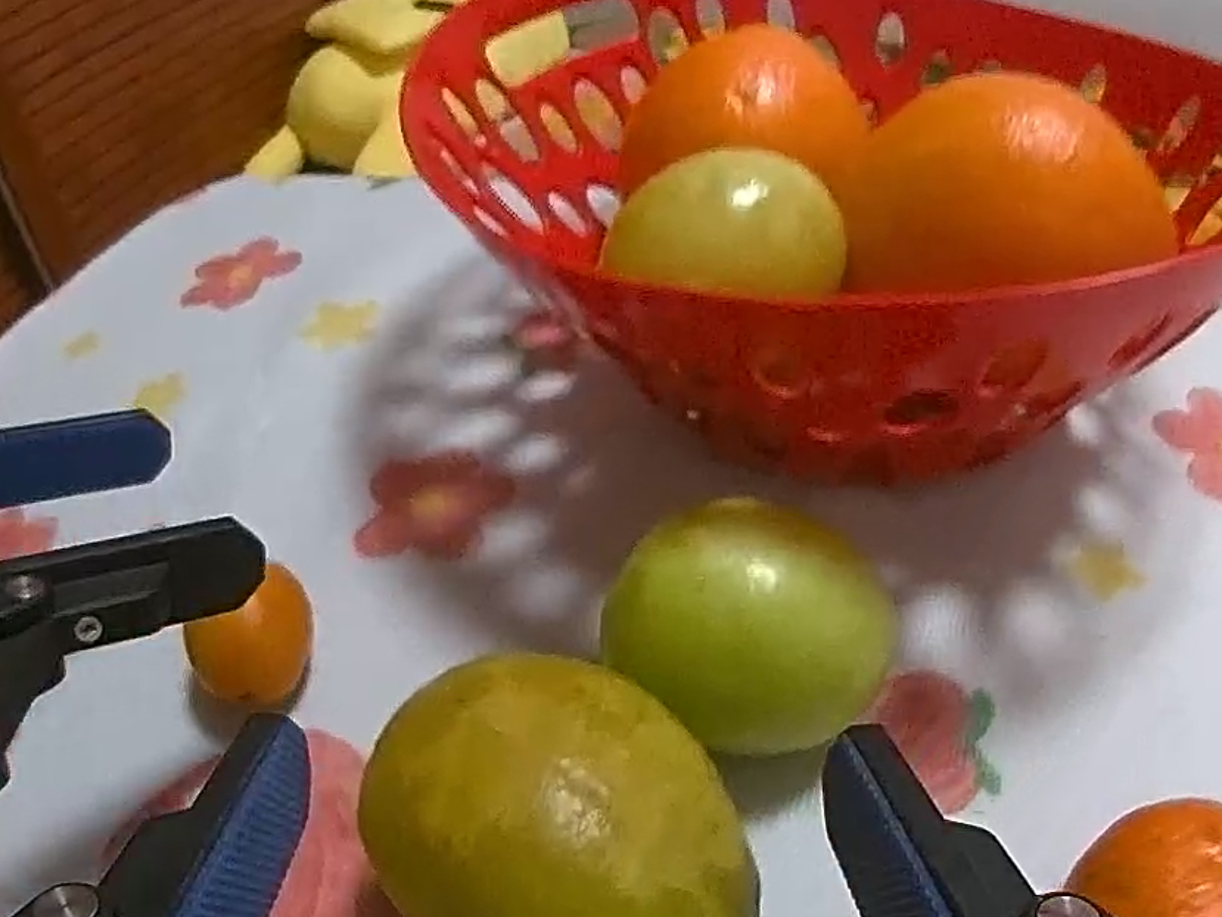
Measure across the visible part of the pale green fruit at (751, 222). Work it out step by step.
Physical size ≈ 4.9 cm
Edge pixels: (620, 206), (847, 235)
Apparent size = √((847 − 620)² + (235 − 206)²) = 229 px
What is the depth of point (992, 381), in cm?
15.7
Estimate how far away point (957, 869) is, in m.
0.08
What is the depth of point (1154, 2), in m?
1.44
